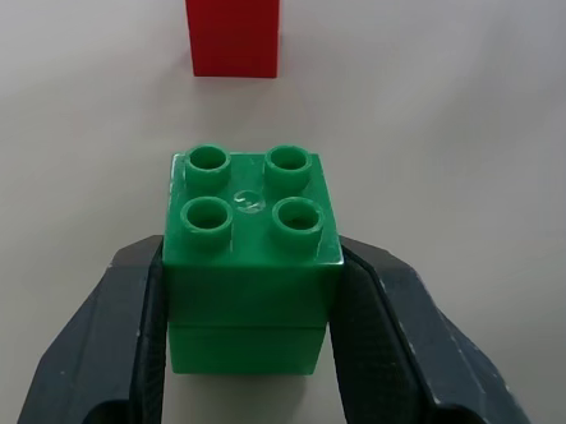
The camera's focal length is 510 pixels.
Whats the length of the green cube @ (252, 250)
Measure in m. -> 0.044
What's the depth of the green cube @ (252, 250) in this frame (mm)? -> 87
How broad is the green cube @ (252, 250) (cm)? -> 3.0
